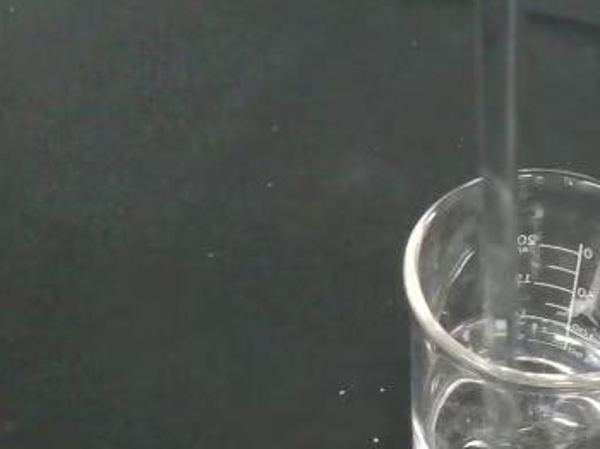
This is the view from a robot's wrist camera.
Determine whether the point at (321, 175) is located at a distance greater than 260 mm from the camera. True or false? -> true
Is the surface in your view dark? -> Yes, the surface is dark, with a few small white specks on it.
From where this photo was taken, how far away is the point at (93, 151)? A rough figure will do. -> about 426 mm
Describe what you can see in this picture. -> A clear glass beaker with white graduation marks stands at the lower right on a dark, speckled surface, with a clear rod-like object reaching down into it from above.
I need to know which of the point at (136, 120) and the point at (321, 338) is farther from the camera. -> the point at (136, 120)
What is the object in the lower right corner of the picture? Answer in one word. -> Beaker
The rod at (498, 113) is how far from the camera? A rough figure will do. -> about 425 mm
